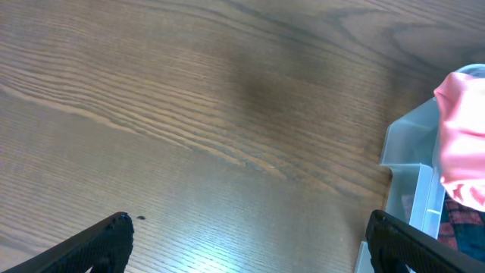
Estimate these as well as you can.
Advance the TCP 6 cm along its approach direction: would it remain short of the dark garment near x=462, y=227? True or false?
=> true
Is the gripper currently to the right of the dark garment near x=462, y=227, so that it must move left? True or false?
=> false
